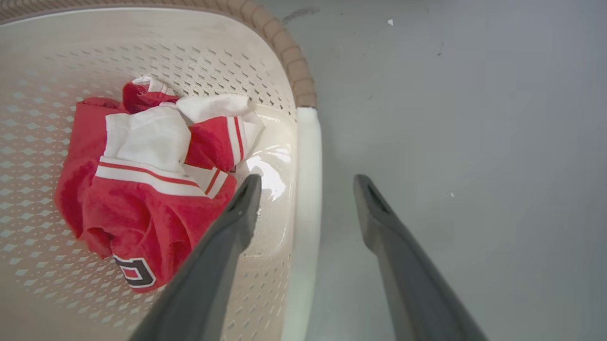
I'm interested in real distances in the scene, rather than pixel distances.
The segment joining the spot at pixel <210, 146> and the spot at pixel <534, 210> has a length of 360 mm.
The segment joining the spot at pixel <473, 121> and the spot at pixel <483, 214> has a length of 101 mm.
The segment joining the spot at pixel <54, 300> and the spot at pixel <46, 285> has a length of 19 mm.
